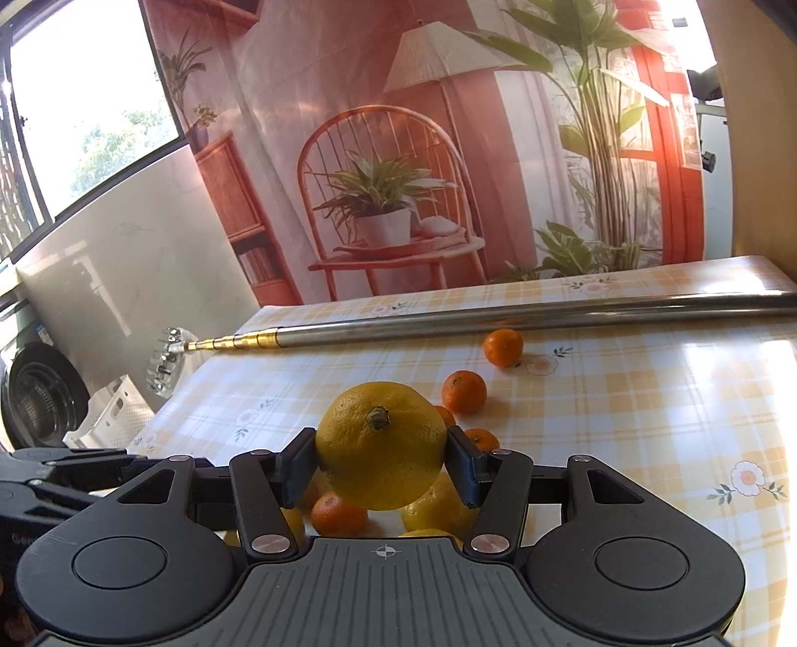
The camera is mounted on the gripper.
Input: Estimate how far from the lens the telescopic metal pole at <449, 324> is. Answer in cm.
Output: 40.8 centimeters.
Input: Planning a pinch grasp: is the large yellow citrus at <381, 443> narrower than the 6 centimeters finger gap? Return a boolean.
Output: True
Input: How far does the camera sit from the large yellow citrus at <381, 443>, in cm?
Output: 11.6 centimeters.
